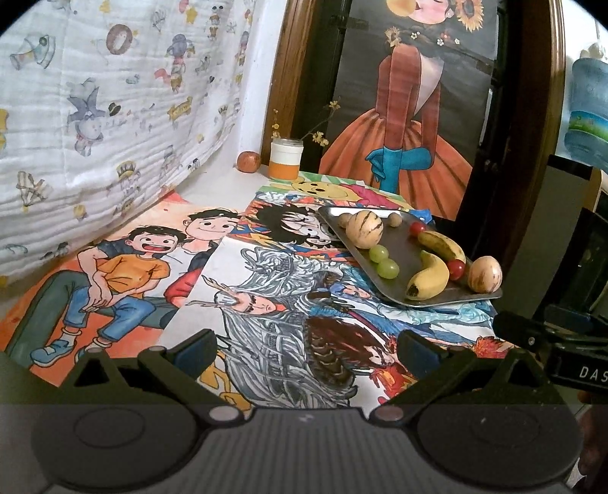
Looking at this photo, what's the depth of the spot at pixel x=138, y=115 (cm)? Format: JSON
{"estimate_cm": 24.8}
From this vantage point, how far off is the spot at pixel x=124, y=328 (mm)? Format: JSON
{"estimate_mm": 178}
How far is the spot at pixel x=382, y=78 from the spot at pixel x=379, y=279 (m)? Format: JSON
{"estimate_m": 0.877}
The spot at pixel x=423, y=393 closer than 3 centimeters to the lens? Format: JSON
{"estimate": false}
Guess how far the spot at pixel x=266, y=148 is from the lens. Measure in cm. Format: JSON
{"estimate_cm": 77.1}
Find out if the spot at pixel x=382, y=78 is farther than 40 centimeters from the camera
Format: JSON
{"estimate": true}
